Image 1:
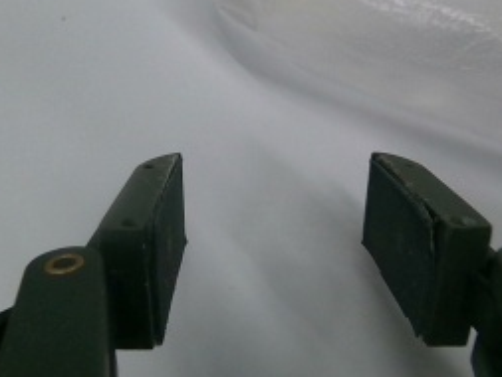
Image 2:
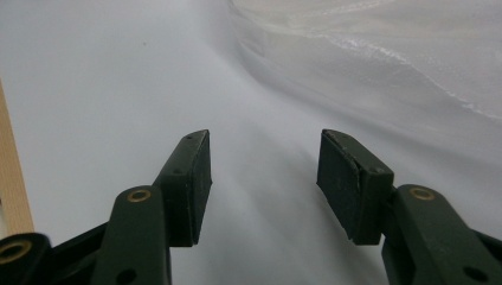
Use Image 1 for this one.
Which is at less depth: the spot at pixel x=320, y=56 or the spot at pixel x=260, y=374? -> the spot at pixel x=260, y=374
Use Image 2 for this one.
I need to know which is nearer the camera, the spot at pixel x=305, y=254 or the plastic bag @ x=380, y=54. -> the spot at pixel x=305, y=254
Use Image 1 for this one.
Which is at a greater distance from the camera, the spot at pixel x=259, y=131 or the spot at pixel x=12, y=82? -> the spot at pixel x=12, y=82
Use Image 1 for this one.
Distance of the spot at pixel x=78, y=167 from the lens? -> 0.156 meters
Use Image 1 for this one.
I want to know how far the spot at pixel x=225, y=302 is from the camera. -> 0.123 meters
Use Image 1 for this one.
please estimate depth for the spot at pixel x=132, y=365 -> 0.123 meters
